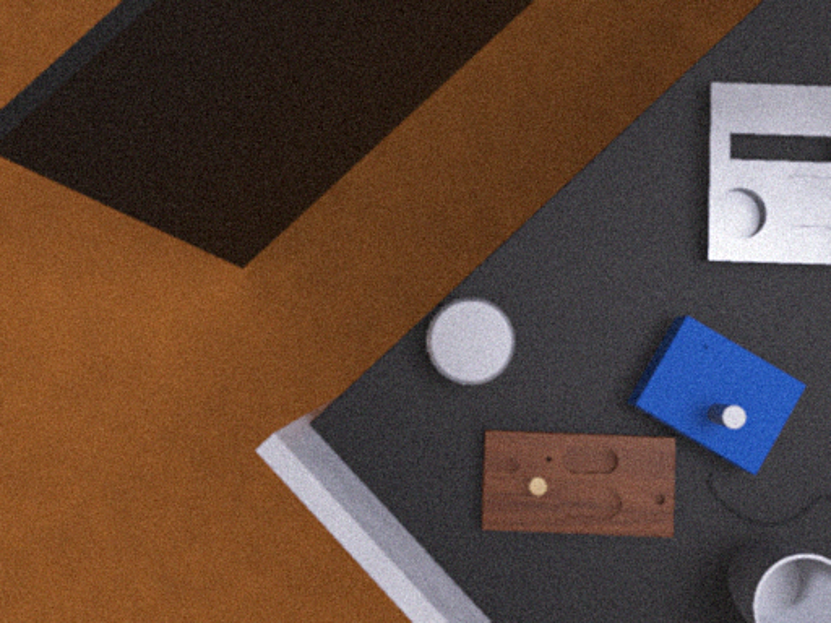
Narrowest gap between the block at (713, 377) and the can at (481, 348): 0.129 meters
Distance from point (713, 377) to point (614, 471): 0.133 meters
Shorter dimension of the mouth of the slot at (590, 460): 0.025 meters
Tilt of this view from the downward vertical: 3°
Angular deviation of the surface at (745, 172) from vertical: 90°
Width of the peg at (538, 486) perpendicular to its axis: 0.017 meters
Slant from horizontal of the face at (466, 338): 0°
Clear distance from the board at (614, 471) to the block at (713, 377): 0.007 meters
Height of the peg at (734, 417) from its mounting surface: 0.037 meters
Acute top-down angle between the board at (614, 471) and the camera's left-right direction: 2°
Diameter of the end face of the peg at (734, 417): 0.020 meters
